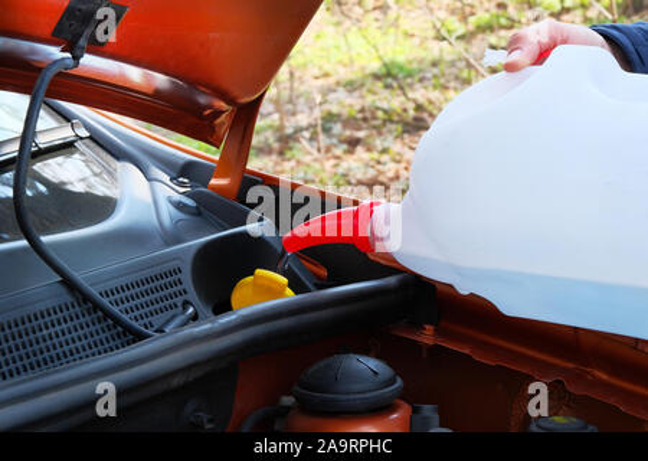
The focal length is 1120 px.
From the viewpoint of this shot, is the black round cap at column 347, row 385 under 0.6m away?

No

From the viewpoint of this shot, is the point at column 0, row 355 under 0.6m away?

No

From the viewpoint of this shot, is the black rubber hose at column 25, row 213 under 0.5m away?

No

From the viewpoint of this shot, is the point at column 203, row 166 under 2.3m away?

Yes

